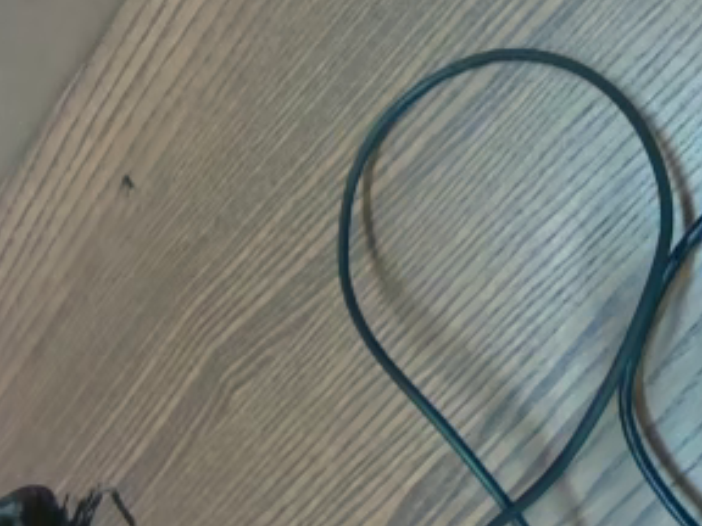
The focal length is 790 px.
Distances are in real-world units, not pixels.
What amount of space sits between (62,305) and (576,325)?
0.851 feet

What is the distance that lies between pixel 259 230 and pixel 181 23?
103 mm

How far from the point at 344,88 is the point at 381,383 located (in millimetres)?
119

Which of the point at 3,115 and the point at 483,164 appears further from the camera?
the point at 3,115

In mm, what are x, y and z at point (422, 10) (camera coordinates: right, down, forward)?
(28, -98, 303)

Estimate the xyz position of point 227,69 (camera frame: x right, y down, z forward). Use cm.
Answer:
(-5.2, -8.5, 35.5)

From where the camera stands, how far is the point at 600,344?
268 millimetres

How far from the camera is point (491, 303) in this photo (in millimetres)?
291

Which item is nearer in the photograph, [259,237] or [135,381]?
[259,237]

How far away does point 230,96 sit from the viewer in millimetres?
354

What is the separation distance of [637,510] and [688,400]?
0.141 feet

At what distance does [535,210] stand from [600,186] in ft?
0.08

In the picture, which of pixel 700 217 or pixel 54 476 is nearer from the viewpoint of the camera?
pixel 700 217

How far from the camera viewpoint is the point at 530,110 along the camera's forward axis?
0.920ft

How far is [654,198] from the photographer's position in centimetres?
25.7

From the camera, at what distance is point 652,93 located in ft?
0.84

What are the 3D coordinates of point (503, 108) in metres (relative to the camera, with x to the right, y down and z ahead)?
(0.056, -0.057, 0.286)

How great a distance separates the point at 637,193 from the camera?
0.852 feet

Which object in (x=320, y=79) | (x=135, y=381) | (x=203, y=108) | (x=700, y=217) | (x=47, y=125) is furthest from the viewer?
(x=47, y=125)

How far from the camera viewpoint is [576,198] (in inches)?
10.70

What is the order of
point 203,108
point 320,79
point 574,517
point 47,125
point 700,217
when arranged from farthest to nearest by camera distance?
point 47,125 > point 203,108 > point 320,79 > point 574,517 > point 700,217

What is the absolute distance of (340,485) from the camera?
328 mm

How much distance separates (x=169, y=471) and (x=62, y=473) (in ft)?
0.23
